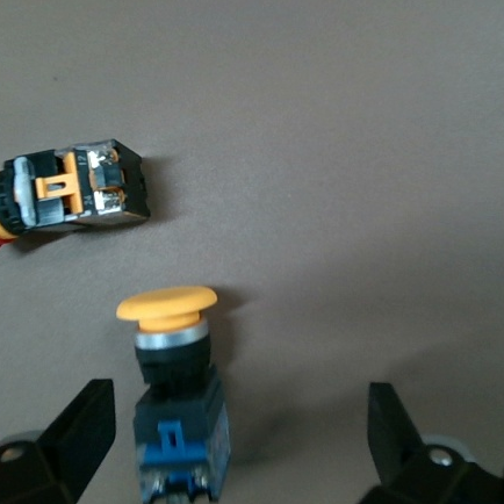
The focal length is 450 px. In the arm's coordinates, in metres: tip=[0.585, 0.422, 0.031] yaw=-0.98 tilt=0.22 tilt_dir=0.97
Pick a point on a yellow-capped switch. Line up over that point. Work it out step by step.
Yellow-capped switch: at (173, 387)
Spot straight below the gripper: (258, 372)
Error right in the picture: about -0.028 m
Error up in the picture: about 0.001 m
Picture right, in the arm's axes = (cos(yaw), sin(yaw)) = (cos(-0.98), sin(-0.98)) = (0.557, -0.830)
Picture up, in the arm's axes = (-sin(yaw), cos(yaw)) = (0.830, 0.557)
Move = error right * picture right + error up * picture up = -0.028 * (0.557, -0.830) + 0.001 * (0.830, 0.557) = (-0.015, 0.024) m
Target = tip + move = (0.585, 0.422) + (-0.015, 0.024) = (0.570, 0.446) m
Distance to move = sqrt((-0.015)^2 + 0.024^2) = 0.028 m
Already lined up (within 0.02 m)? 0.028 >= 0.02, so no
